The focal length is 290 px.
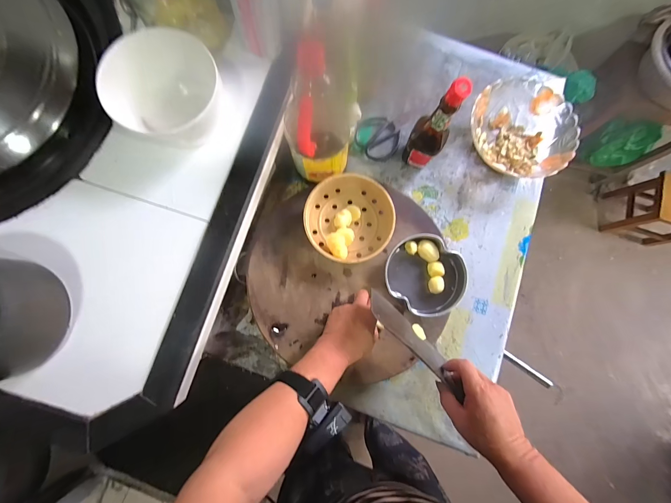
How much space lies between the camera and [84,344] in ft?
1.369

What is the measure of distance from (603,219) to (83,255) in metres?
2.027

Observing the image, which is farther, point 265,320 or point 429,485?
point 429,485

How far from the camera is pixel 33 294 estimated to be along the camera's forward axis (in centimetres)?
36.2

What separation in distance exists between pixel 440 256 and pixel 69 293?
585mm

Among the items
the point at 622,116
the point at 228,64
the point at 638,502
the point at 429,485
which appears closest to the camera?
the point at 228,64

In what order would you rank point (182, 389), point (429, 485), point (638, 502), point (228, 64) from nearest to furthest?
point (182, 389) < point (228, 64) < point (429, 485) < point (638, 502)

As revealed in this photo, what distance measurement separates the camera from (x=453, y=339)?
575 millimetres

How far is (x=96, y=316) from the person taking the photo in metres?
0.421

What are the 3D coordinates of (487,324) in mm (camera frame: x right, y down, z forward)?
(309, 149, 584)

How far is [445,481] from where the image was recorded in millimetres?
1260

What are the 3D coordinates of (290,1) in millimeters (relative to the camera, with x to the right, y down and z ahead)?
(-63, -351, 405)

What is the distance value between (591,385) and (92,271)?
1.930 m

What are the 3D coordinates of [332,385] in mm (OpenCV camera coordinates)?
(-4, 181, 388)

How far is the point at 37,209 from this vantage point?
429mm

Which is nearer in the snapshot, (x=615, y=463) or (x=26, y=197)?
(x=26, y=197)

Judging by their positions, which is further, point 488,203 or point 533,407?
point 533,407

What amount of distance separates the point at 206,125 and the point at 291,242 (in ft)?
0.754

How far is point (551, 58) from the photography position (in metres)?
1.106

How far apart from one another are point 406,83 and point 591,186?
4.442ft

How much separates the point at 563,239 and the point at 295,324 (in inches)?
55.25

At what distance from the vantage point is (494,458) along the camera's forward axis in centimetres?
34.8

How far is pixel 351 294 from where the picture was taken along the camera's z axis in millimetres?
532
